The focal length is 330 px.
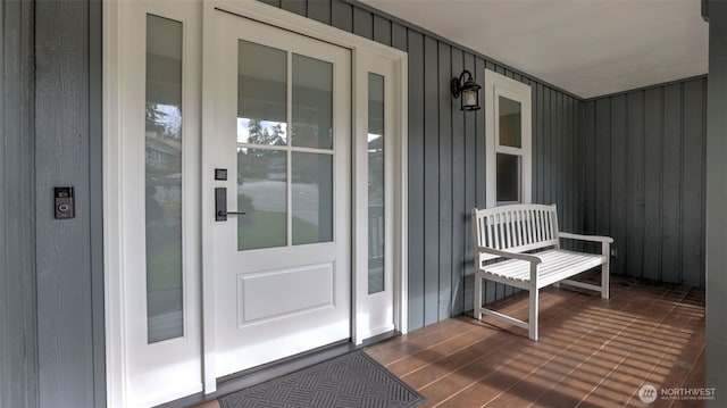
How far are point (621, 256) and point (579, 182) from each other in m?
1.04

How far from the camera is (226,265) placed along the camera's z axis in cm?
185

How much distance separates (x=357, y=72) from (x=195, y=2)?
3.26ft

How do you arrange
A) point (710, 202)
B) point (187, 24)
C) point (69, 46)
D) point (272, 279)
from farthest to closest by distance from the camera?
1. point (272, 279)
2. point (187, 24)
3. point (69, 46)
4. point (710, 202)

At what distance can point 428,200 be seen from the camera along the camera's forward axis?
263 cm

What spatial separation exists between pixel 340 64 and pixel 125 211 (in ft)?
4.99

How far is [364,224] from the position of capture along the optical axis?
232 centimetres

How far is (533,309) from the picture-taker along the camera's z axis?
2.36 meters

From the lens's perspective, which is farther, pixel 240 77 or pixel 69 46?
pixel 240 77

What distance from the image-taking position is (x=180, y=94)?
1.67m

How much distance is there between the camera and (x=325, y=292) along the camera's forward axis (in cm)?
221

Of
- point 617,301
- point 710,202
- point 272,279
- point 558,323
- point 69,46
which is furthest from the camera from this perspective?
point 617,301

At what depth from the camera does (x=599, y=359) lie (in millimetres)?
2084

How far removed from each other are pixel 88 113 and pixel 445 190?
7.54ft

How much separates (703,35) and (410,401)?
11.4 feet

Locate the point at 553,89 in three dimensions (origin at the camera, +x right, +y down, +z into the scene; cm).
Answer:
(222, -134, 390)

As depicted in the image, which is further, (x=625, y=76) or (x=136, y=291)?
(x=625, y=76)

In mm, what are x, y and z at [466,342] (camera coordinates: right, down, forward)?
(720, 971, 2340)

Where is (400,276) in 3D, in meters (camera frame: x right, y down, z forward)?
(0.27, 0.54, 2.48)

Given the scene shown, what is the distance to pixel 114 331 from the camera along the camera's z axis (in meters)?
1.51

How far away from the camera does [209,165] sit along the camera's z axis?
176 centimetres

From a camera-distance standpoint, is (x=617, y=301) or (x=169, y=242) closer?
(x=169, y=242)

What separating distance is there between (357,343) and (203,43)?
2021 mm
